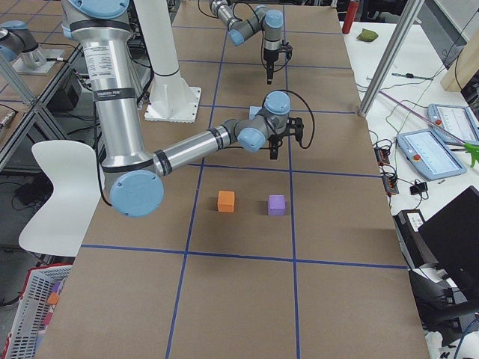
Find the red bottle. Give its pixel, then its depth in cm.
(350, 16), 198.7 cm
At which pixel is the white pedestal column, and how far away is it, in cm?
(171, 97), 136.4 cm
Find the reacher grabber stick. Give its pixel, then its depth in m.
(473, 147), 1.341 m
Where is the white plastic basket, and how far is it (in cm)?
(27, 327), 149.0 cm
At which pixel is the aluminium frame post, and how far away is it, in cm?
(409, 17), 102.0 cm
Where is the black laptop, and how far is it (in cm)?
(452, 234), 86.2 cm
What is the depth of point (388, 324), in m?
0.89
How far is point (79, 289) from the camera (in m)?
0.95
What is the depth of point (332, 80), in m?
1.62
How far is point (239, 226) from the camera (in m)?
1.08
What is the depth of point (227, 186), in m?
1.19
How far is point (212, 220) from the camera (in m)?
1.09
